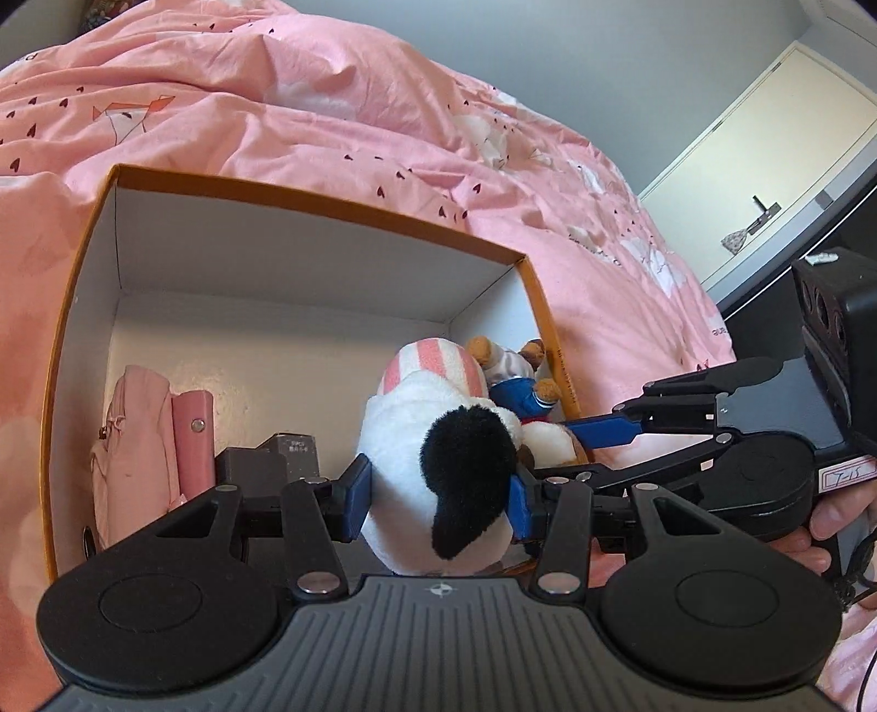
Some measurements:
(1) camera frame is x right, y up, z forward. where is the black ear, in cm?
Solution: (0.8, -2.8, 12.7)
